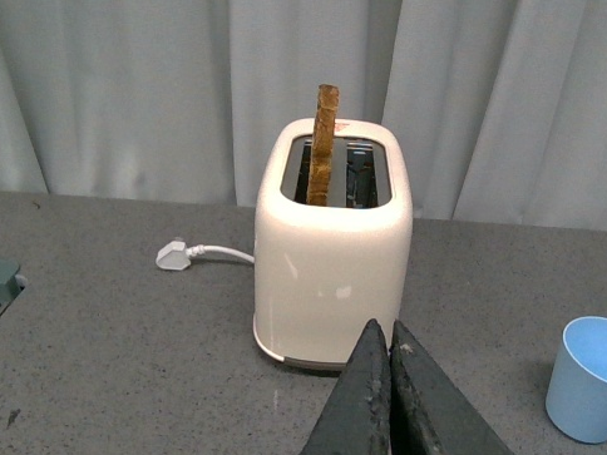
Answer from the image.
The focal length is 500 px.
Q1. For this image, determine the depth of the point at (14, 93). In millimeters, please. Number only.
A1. 658

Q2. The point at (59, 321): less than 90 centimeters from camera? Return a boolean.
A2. True

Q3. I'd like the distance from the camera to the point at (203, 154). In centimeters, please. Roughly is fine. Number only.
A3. 69

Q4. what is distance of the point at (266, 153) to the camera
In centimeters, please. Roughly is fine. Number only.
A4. 67

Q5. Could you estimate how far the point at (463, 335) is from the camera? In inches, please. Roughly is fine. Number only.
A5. 20

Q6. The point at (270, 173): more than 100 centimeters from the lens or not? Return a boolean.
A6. False

